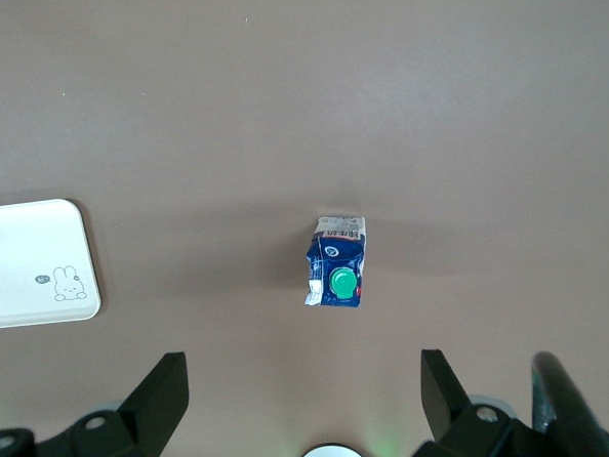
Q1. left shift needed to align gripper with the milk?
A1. no

